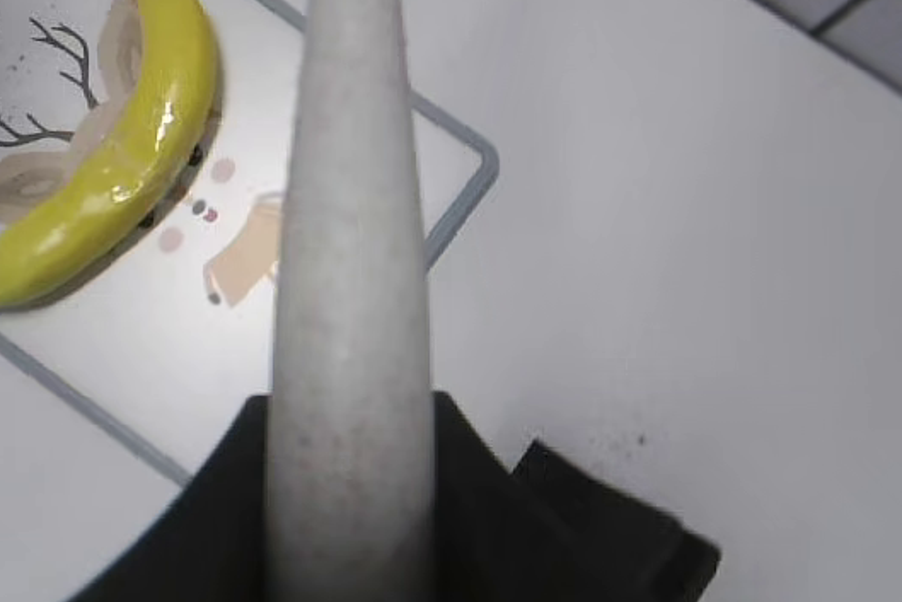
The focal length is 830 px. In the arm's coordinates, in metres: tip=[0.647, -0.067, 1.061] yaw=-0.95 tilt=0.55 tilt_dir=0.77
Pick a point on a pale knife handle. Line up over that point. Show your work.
Pale knife handle: at (352, 248)
Spot straight below the gripper: (351, 459)
Offset right in the picture ~ 0.003 m
Offset up in the picture ~ 0.025 m
Picture right, in the arm's axes = (cos(yaw), sin(yaw)) = (cos(-0.95), sin(-0.95)) = (0.582, -0.813)
Picture up, in the arm's axes = (-sin(yaw), cos(yaw)) = (0.813, 0.582)
Move = offset right * picture right + offset up * picture up = 0.003 * (0.582, -0.813) + 0.025 * (0.813, 0.582) = (0.022, 0.012) m
Target = tip + move = (0.647, -0.067) + (0.022, 0.012) = (0.669, -0.055) m
Distance to move = sqrt(0.022**2 + 0.012**2) = 0.025 m
Lined up already (within 0.02 m)? 0.025 >= 0.02, so no
